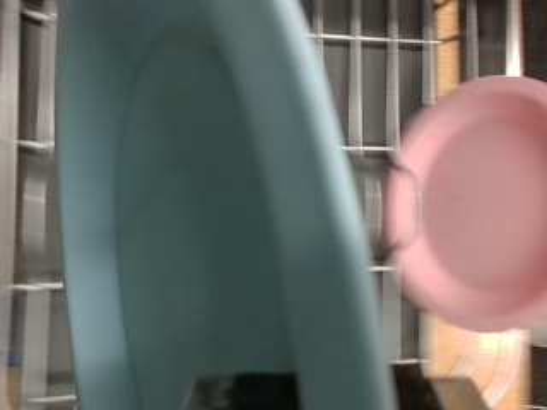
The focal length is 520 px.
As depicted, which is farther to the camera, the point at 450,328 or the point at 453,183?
the point at 450,328

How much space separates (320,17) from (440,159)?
0.135 m

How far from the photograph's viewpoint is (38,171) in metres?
0.334

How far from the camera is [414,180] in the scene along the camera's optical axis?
37.7 centimetres

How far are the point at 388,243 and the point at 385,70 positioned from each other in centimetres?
13.3

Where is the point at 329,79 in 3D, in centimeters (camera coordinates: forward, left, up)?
(39.5, -3.5, 9.4)

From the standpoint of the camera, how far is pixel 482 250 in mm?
356

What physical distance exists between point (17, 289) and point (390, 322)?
0.269 metres

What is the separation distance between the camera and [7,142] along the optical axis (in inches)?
12.69

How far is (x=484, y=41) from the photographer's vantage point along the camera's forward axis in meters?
0.374

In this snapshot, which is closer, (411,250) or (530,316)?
(530,316)

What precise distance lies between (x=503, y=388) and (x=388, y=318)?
13.0 centimetres

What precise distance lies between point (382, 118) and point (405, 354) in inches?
7.43

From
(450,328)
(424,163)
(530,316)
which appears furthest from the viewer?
(450,328)

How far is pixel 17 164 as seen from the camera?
1.082 feet

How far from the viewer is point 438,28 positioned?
40.0 cm

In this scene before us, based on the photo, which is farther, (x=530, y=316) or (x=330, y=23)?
(x=330, y=23)

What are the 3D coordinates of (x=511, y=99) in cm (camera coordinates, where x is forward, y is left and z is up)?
(32.5, -14.2, 6.4)

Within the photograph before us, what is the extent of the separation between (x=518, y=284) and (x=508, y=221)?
41 mm

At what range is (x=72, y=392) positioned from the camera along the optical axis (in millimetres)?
349

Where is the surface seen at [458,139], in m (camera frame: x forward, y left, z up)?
(0.359, -0.121, 0.044)

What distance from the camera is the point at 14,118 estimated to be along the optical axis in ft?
1.069

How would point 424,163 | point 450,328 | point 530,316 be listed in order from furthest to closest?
point 450,328, point 424,163, point 530,316
